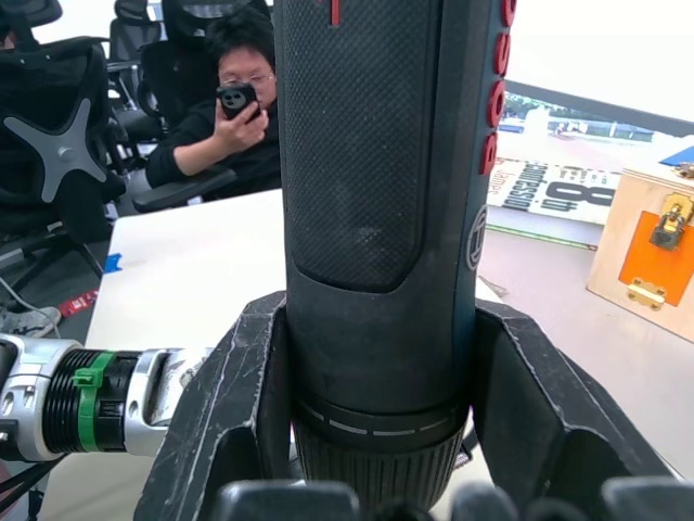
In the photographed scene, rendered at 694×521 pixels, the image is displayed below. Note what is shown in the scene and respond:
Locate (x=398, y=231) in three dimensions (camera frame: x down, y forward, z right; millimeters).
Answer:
(-4, 63, 7)

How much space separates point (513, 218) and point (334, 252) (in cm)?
49.1

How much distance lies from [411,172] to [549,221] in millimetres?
488

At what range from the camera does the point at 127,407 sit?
0.216 meters

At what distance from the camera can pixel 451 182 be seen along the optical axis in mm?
62

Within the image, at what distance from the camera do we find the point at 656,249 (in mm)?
360

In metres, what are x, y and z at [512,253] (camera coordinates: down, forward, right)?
(-0.007, 0.487, 0.182)

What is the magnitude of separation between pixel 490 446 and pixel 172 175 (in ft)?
3.182

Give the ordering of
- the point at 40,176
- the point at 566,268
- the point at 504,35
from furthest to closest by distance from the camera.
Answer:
the point at 40,176 > the point at 566,268 > the point at 504,35

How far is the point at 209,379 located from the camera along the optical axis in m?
0.064

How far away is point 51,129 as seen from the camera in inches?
43.39

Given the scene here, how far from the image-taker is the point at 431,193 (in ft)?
0.202

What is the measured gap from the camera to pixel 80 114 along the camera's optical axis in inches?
44.69

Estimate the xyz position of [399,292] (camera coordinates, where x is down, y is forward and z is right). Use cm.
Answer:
(0.5, 6.6, 0.7)

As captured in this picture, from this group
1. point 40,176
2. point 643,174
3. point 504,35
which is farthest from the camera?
point 40,176

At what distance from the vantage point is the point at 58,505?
0.269 metres

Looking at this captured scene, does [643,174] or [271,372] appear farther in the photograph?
[643,174]

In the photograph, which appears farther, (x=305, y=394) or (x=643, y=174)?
(x=643, y=174)

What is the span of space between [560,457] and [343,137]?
0.054 meters

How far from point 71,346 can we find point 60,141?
114.6cm

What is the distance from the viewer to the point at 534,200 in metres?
0.520

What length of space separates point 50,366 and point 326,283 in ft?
0.704

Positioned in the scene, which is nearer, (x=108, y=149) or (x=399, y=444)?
(x=399, y=444)
